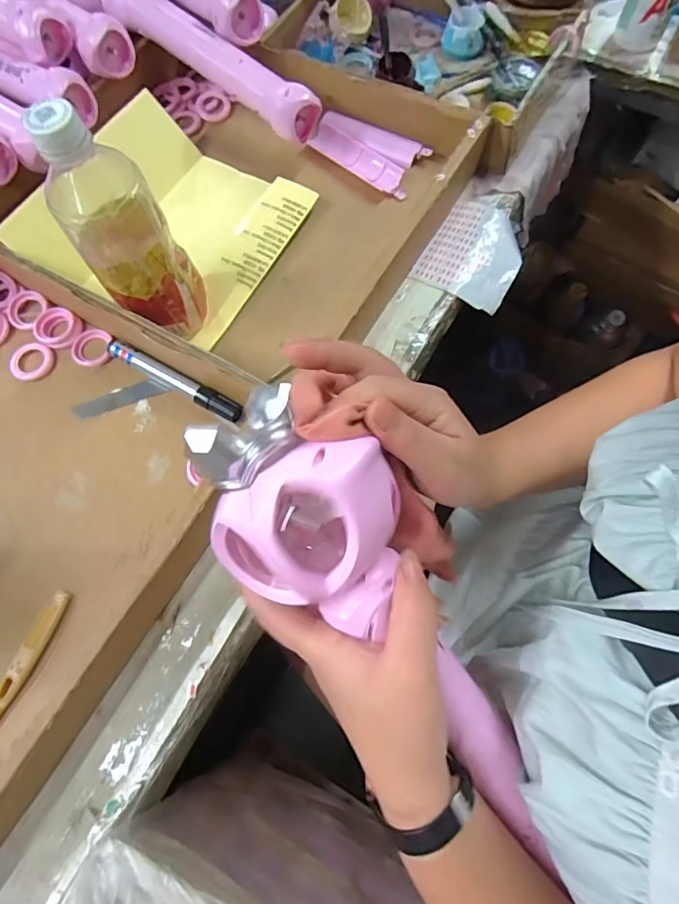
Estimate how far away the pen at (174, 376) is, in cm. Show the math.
Edge pixels: (107, 346), (242, 417)
Real span parallel to the image plane ≈ 13.0 cm
Span in pixels = √((242 − 107)² + (417 − 346)²) = 153 px
Focal length ≈ 480 px
Distance = focal length × real span / span in pixels = 480 × 13.0 / 153 = 40.8 cm
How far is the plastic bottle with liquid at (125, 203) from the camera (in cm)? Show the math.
Edge pixels: (37, 104), (193, 337)
Real span parallel to the image plane ≈ 21.0 cm
Span in pixels = √((193 − 37)² + (337 − 104)²) = 280 px
Distance = focal length × real span / span in pixels = 480 × 21.0 / 280 = 36.0 cm
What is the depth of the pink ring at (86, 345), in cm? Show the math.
Edge pixels: (70, 354), (110, 354)
Real span parallel to the image plane ≈ 3.5 cm
Span in pixels = 110 − 70 = 40 px
Distance = focal length × real span / span in pixels = 480 × 3.5 / 40 = 42.0 cm
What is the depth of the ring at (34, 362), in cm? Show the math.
Edge pixels: (8, 361), (55, 361)
Real span parallel to the image plane ≈ 4.1 cm
Span in pixels = 55 − 8 = 47 px
Distance = focal length × real span / span in pixels = 480 × 4.1 / 47 = 41.9 cm
